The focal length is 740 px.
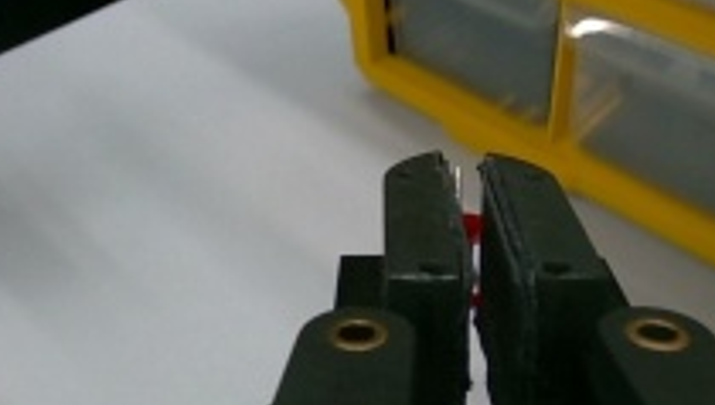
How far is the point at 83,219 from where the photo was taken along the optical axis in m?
0.398

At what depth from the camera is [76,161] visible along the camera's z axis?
17.08 inches

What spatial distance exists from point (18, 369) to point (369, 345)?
1.018ft

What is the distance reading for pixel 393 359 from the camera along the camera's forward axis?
0.066 meters

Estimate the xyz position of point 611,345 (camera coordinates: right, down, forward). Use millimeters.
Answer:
(23, 13, 65)

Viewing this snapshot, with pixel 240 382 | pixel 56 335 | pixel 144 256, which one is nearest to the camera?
pixel 240 382

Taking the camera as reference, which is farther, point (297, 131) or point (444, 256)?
point (297, 131)

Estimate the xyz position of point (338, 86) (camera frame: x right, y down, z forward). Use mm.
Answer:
(-11, -72, 457)

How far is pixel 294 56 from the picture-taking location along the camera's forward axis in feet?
1.599

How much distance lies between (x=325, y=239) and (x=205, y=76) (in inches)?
6.75

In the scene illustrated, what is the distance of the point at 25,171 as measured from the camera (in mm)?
432

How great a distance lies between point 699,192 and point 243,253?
0.214 m

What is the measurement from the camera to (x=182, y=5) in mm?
552

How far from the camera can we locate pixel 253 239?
1.224ft

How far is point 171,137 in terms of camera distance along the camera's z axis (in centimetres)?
44.0

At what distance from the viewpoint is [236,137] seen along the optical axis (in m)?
0.434

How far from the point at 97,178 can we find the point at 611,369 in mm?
394

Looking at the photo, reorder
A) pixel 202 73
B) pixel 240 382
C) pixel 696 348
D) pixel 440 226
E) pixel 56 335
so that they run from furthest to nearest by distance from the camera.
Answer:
pixel 202 73 → pixel 56 335 → pixel 240 382 → pixel 440 226 → pixel 696 348

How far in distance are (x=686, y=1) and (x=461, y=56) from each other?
0.450 feet

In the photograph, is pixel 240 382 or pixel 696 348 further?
pixel 240 382

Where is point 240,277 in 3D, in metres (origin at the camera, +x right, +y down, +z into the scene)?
(-0.055, 0.035, 0.357)

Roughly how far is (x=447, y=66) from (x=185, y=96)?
170mm

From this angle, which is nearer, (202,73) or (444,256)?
(444,256)
